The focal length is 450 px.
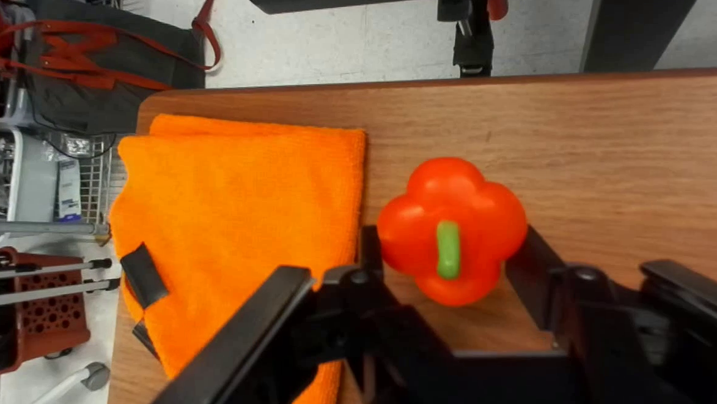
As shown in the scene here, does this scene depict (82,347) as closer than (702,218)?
No

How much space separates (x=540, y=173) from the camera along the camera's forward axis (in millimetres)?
208

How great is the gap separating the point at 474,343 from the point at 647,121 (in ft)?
0.418

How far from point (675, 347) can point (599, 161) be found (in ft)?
0.350

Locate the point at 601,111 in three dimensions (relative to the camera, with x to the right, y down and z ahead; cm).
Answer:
(10.9, -4.1, 20.0)

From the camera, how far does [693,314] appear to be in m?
0.106

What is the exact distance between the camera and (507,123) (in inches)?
8.47

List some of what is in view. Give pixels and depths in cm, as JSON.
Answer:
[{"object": "folded orange cloth", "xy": [242, 199], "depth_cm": 24.9}]

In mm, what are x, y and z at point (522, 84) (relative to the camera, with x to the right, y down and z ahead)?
(79, -56, 213)

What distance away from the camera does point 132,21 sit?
1167 millimetres

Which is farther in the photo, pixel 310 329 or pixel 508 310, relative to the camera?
pixel 508 310

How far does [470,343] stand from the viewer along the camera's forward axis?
21.8 cm

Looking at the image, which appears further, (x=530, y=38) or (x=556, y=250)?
(x=530, y=38)

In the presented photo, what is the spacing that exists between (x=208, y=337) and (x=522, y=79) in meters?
0.216

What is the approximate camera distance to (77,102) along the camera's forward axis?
1.123 metres

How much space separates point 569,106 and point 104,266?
1.439 m

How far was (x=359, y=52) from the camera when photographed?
1072mm

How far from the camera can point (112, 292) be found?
1.360m
